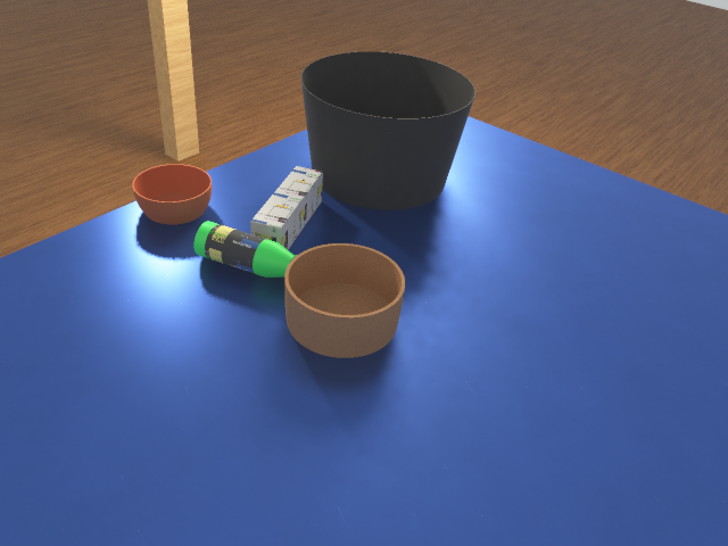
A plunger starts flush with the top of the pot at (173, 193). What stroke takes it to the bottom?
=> Around 38 millimetres
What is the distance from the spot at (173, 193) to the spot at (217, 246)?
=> Around 189 millimetres
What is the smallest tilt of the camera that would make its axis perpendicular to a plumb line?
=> Around 37°
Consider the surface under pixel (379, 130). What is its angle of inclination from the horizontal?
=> Around 82°
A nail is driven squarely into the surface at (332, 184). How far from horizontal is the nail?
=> Around 8°
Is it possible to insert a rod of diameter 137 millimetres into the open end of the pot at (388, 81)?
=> Yes
